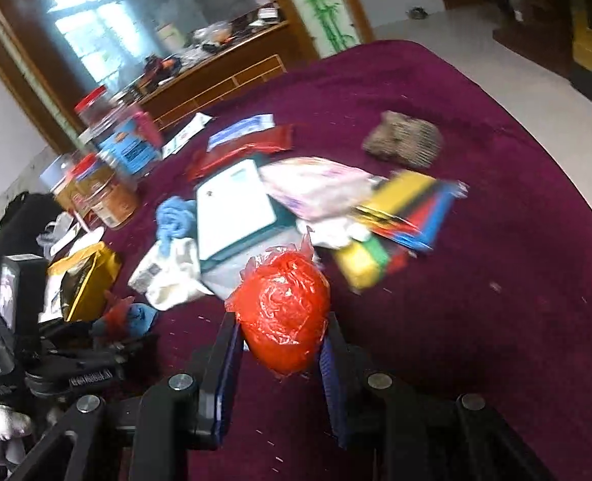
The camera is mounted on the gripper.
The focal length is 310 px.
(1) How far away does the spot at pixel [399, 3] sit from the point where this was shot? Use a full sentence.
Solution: In camera coordinates, the spot at pixel [399, 3] has a depth of 314.0 cm.
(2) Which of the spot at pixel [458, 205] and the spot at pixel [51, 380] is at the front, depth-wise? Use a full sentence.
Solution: The spot at pixel [458, 205] and the spot at pixel [51, 380] differ in depth, and the closer of them is the spot at pixel [51, 380].
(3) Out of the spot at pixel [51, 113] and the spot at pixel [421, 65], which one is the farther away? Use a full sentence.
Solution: Ranking the spot at pixel [51, 113] and the spot at pixel [421, 65] by depth, the farther comes out as the spot at pixel [51, 113].
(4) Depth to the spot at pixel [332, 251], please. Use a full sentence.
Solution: The camera's distance to the spot at pixel [332, 251] comes out to 24.0 cm.
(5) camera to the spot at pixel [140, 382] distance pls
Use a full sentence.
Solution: From where the picture was taken, the spot at pixel [140, 382] is about 24.0 cm away.
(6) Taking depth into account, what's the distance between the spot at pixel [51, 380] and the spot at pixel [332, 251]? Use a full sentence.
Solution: The spot at pixel [51, 380] and the spot at pixel [332, 251] are 23.3 cm apart.
